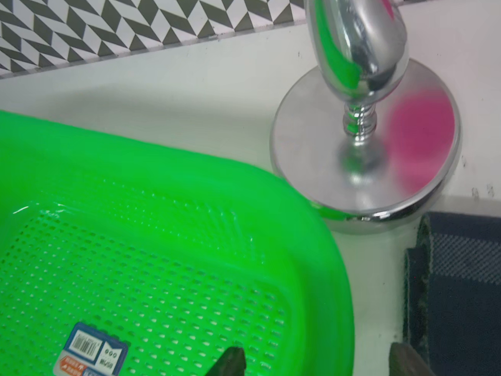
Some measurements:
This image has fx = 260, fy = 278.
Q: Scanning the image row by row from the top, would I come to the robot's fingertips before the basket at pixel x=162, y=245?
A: no
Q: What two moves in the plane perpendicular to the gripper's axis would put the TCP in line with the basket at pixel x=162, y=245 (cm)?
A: left 10.9, down 4.1
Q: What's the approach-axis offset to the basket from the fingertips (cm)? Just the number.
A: 11.6
